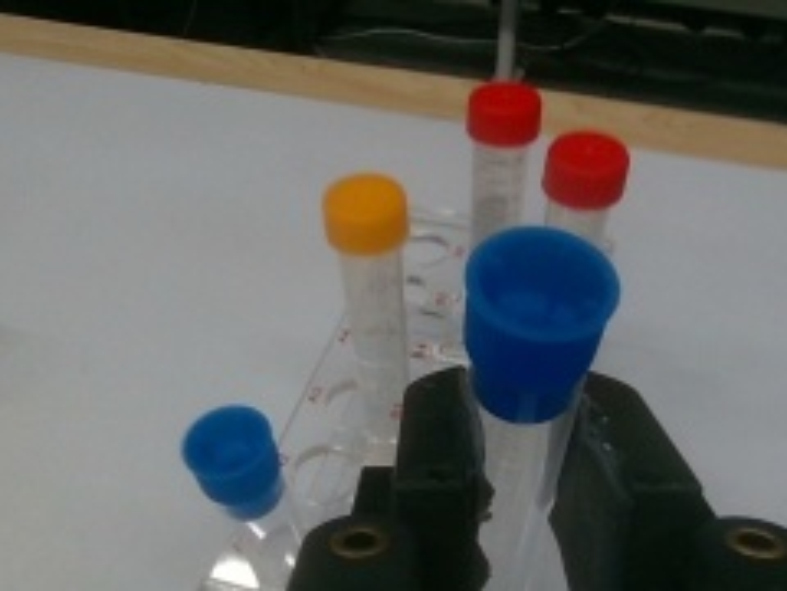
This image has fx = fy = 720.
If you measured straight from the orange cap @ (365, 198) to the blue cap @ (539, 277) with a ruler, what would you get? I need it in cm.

10.8

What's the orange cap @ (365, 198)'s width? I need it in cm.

1.9

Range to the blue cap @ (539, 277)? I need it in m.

0.074

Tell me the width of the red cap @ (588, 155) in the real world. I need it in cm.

1.9

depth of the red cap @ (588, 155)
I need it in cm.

17.6

